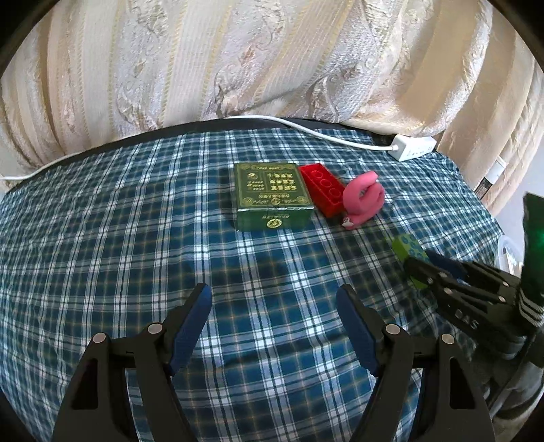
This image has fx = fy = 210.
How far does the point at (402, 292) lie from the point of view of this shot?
16.4cm

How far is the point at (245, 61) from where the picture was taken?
23.6cm

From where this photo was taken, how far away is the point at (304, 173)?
21.7cm

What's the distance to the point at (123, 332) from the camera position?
11.8cm

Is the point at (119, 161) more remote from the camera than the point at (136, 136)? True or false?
false

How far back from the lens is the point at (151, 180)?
22.0cm

